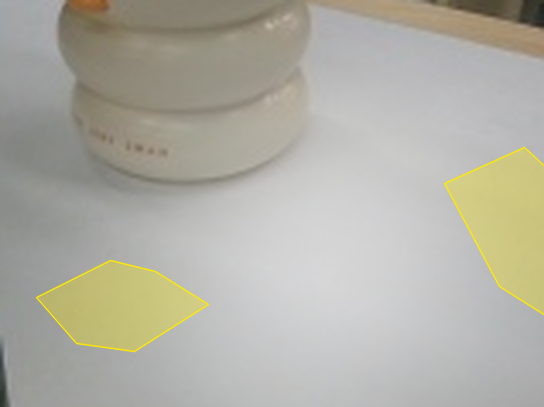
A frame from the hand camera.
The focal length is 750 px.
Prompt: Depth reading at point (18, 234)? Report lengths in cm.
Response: 28 cm

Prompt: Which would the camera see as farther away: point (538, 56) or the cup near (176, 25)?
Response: Point (538, 56)

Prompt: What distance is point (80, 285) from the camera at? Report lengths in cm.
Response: 26 cm

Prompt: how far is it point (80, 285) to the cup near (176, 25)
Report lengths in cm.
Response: 10 cm

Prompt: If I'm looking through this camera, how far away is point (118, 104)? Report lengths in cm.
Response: 29 cm

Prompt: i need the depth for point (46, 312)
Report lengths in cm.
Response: 25 cm

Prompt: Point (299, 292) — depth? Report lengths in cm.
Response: 25 cm

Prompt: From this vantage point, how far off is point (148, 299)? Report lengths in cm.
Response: 25 cm

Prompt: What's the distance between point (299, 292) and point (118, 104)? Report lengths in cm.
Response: 10 cm

